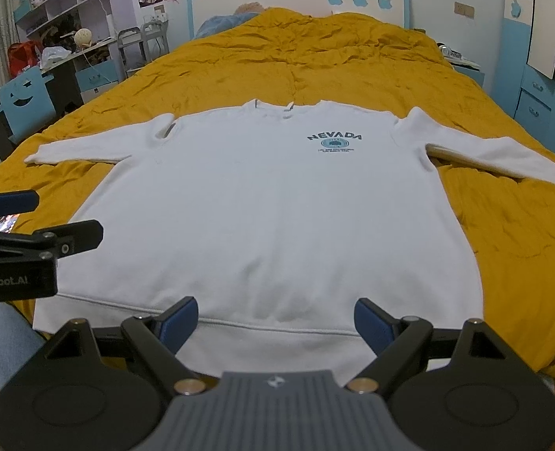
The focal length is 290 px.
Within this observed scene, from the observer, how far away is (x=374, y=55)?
1.09 meters

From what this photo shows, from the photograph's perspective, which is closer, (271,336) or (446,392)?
(446,392)

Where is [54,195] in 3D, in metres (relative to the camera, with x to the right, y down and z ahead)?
(-0.421, -0.061, 0.435)

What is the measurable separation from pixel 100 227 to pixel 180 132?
1.531 feet

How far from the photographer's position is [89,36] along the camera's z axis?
1.50 meters

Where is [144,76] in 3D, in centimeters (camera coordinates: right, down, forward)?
(-56.1, -63.5, 103.4)

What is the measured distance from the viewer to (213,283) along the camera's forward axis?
0.826 ft

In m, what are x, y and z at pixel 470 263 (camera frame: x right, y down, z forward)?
(0.187, 0.036, 0.237)

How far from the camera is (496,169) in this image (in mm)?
385

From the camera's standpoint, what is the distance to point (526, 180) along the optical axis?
0.36 m

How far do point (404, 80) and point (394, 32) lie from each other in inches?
30.19

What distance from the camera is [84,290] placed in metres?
0.25

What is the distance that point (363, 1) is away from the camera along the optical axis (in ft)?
4.84

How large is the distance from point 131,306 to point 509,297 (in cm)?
35.4

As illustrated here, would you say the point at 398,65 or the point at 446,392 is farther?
the point at 398,65

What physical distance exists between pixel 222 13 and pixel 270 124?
1792 mm

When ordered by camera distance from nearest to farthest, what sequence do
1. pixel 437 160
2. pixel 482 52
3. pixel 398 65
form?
pixel 437 160 → pixel 398 65 → pixel 482 52

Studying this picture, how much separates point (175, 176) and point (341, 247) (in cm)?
27.4

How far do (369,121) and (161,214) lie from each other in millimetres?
435

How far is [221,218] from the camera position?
325 mm

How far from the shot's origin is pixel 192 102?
28.58 inches

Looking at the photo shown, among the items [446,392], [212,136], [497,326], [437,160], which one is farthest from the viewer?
[212,136]

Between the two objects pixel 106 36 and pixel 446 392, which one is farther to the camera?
pixel 106 36
